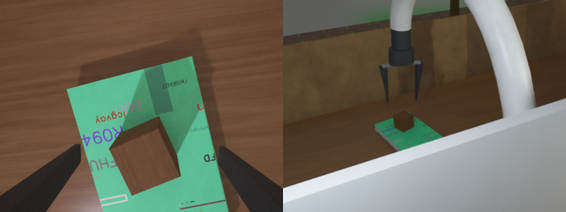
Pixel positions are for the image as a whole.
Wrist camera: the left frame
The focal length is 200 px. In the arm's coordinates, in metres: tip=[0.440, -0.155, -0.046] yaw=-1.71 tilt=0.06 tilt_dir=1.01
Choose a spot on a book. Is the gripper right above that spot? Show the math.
Book: pixel (180, 122)
Going straight down, the gripper lands at: (152, 136)
Error right in the picture ≈ 0.025 m
Error up in the picture ≈ 0.000 m
Picture right, in the arm's axes = (cos(yaw), sin(yaw)) = (cos(-1.71), sin(-1.71)) = (-0.139, -0.990)
Picture up, in the arm's axes = (-sin(yaw), cos(yaw)) = (0.990, -0.139)
Move = error right × picture right + error up × picture up = 0.025 × (-0.139, -0.990) + 0.000 × (0.990, -0.139) = (-0.003, -0.025) m
Target = tip + move = (0.440, -0.155) + (-0.003, -0.025) = (0.437, -0.180) m
Distance to move = √((-0.003)² + (-0.025)²) = 0.025 m
Lined up (within 0.02 m)? 0.025 ≥ 0.02, so no
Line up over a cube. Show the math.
Cube: pixel (145, 156)
Going straight down, the gripper lands at: (152, 136)
Error right in the picture ≈ -0.005 m
Error up in the picture ≈ -0.017 m
Picture right, in the arm's axes = (cos(yaw), sin(yaw)) = (cos(-1.71), sin(-1.71)) = (-0.139, -0.990)
Picture up, in the arm's axes = (-sin(yaw), cos(yaw)) = (0.990, -0.139)
Move = error right × picture right + error up × picture up = -0.005 × (-0.139, -0.990) + (-0.017) × (0.990, -0.139) = (-0.016, 0.007) m
Target = tip + move = (0.440, -0.155) + (-0.016, 0.007) = (0.424, -0.148) m
Distance to move = √((-0.016)² + 0.007²) = 0.017 m
Lined up to begin with (within 0.02 m)? 0.017 < 0.02, so yes
